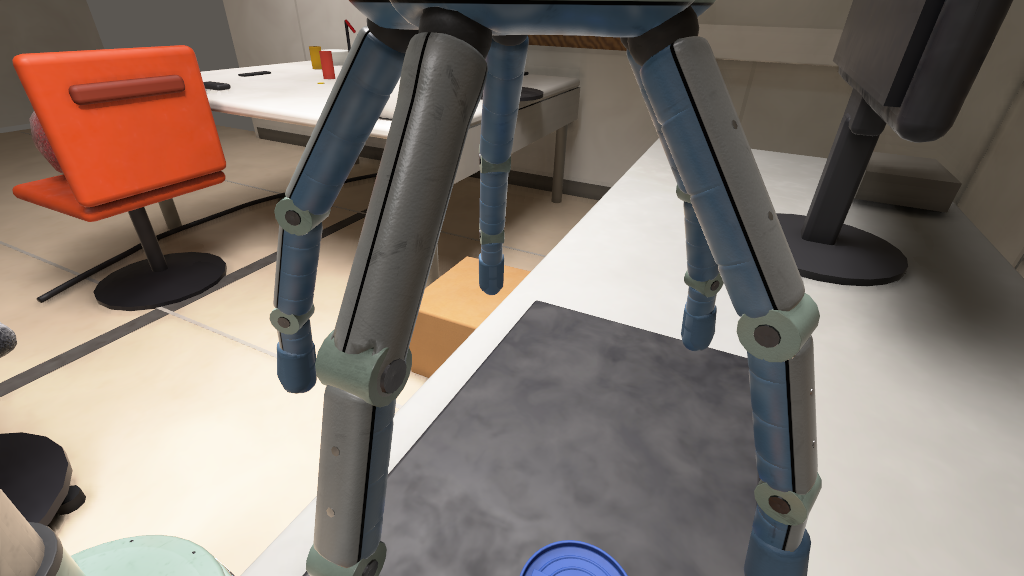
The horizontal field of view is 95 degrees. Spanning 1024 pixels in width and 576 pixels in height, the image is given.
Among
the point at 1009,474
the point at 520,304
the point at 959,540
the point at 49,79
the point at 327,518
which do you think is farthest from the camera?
the point at 49,79

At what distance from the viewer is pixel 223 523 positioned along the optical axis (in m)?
1.161

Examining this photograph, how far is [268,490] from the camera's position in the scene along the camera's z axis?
124.2 centimetres

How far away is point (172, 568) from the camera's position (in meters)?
0.806

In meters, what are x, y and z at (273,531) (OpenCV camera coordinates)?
(-0.577, 0.589, 1.147)

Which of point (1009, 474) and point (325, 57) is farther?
point (325, 57)

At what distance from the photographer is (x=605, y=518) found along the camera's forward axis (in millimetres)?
359

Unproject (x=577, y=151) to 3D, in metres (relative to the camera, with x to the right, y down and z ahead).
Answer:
(0.427, -0.891, 3.094)

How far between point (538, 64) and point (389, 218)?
3181mm

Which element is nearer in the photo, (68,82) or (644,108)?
(68,82)

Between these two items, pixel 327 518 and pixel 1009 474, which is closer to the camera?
pixel 327 518

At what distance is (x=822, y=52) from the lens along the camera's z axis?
2.185 meters

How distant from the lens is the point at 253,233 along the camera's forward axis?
8.506ft

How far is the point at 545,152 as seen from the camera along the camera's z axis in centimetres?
319.4

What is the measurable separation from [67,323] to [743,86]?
3.278 metres

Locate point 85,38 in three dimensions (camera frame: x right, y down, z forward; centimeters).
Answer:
(-435.4, -254.7, 484.1)

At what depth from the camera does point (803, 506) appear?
117mm

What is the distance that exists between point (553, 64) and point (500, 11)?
312.6 centimetres

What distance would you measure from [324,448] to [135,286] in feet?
8.090

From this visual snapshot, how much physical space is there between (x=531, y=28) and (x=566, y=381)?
422 millimetres

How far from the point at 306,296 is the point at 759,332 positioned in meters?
0.156

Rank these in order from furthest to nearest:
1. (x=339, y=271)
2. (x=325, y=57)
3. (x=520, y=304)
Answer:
1. (x=325, y=57)
2. (x=339, y=271)
3. (x=520, y=304)

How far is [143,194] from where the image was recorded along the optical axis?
1.760m
